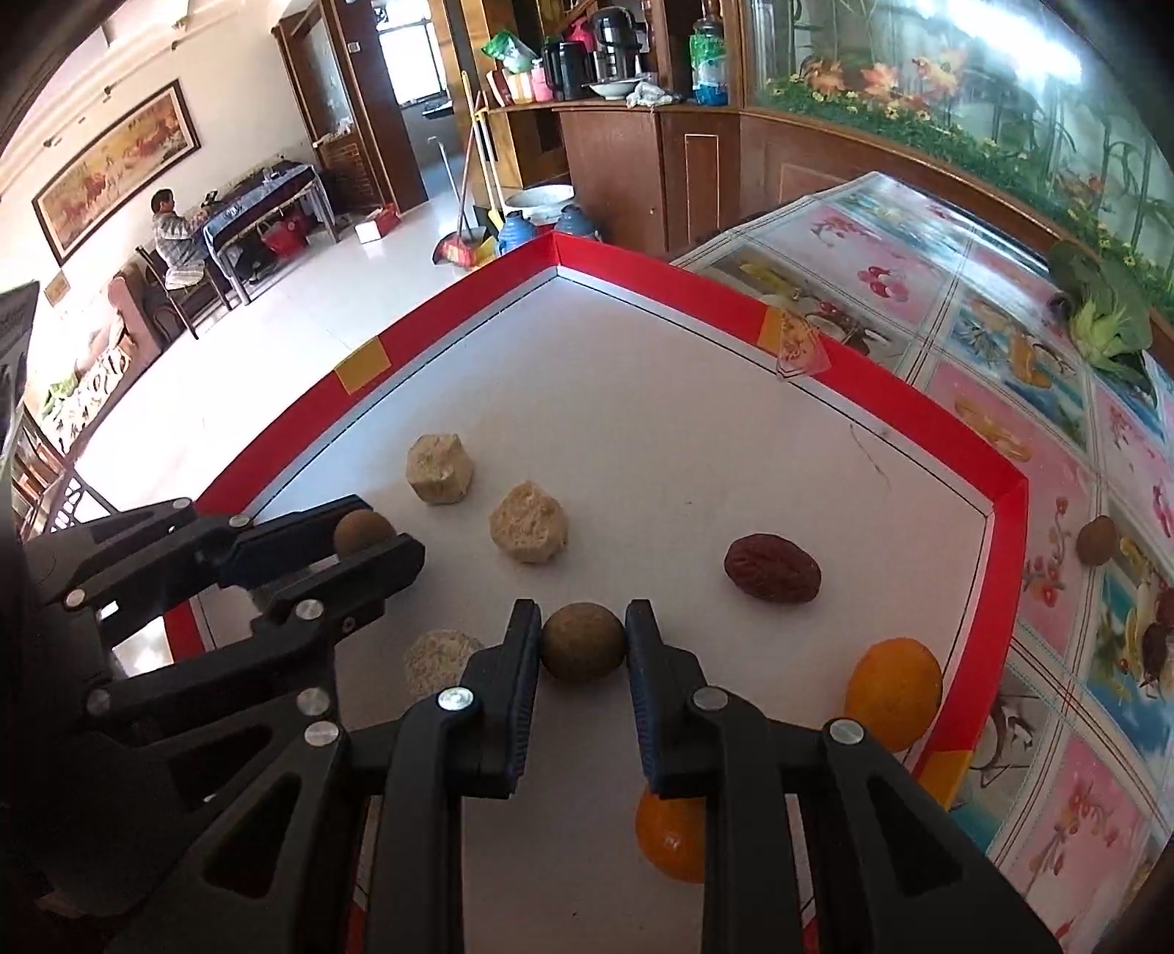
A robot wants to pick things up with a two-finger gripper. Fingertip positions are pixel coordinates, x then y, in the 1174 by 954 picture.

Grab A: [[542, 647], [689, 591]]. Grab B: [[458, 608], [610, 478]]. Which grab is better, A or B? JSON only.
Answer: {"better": "B", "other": "misses"}

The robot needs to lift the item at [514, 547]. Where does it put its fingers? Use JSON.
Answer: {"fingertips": [[464, 560], [597, 509]]}

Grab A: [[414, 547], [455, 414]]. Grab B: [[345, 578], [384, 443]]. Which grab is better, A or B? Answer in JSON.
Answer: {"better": "A", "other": "misses"}

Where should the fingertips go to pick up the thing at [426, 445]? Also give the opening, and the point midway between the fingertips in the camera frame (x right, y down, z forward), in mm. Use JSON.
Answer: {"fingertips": [[390, 506], [495, 443]], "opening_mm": 45, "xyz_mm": [-50, -8, 159]}

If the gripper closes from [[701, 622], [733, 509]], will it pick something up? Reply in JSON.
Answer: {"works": false, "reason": "slips"}

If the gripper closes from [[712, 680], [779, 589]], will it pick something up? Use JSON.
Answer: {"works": false, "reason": "finger_hits_object"}

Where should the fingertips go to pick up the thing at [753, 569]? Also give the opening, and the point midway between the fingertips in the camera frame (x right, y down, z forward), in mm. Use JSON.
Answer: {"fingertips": [[756, 636], [777, 521]], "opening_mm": 39, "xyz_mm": [56, 24, 127]}

